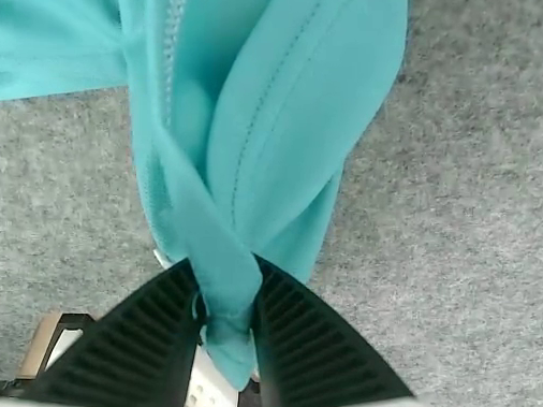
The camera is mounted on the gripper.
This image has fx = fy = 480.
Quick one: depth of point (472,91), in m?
0.180 m.
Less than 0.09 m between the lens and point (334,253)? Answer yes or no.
No.
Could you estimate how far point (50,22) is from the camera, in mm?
149 mm.
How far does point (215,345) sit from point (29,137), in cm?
12.8 cm.
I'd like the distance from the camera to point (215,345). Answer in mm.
127 mm.
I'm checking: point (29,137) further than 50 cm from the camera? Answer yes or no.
No.
